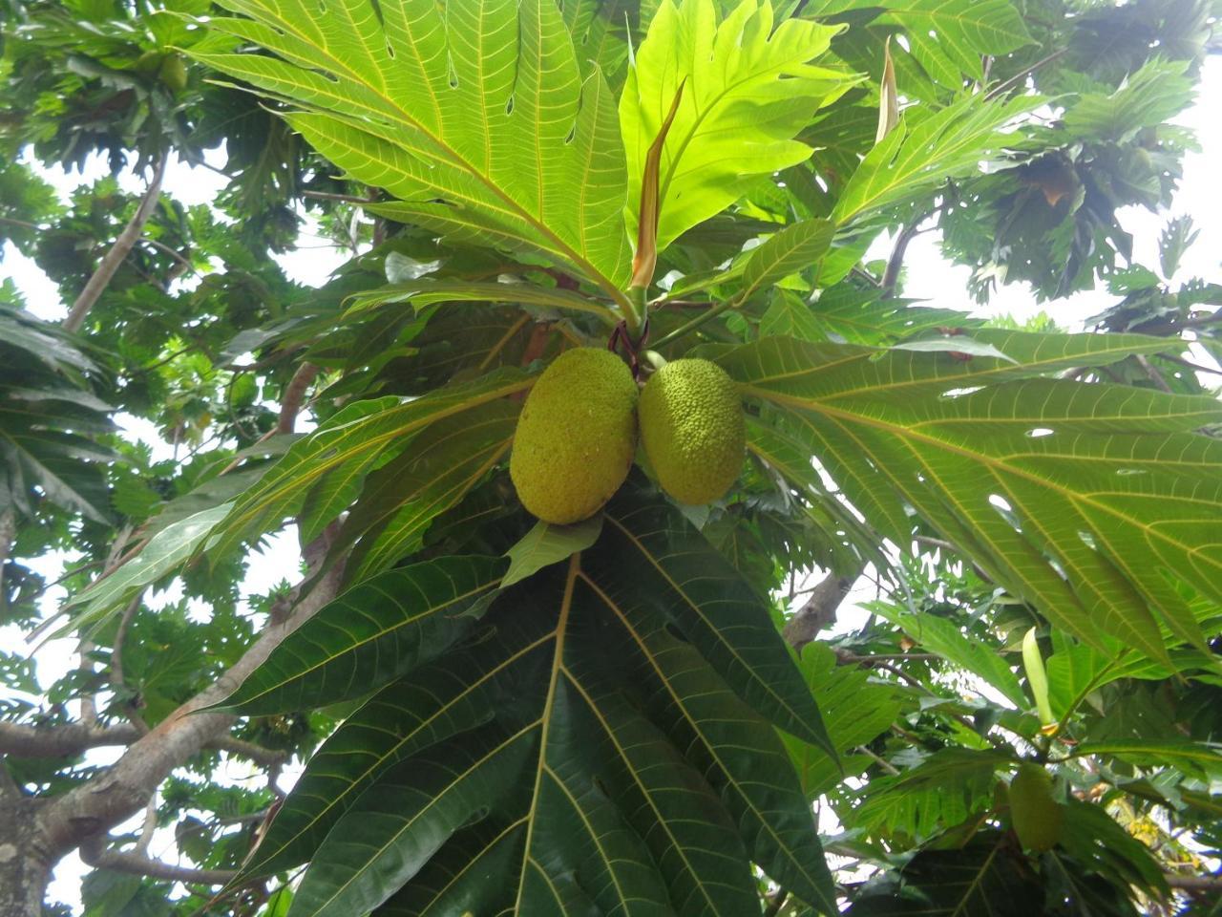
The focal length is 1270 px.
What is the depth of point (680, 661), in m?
1.194
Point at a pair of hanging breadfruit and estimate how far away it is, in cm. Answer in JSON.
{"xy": [610, 423], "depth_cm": 116.4}
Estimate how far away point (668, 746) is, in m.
1.146
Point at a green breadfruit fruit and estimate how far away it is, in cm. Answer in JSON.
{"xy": [575, 436], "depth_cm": 114.8}
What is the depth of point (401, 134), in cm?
116.4
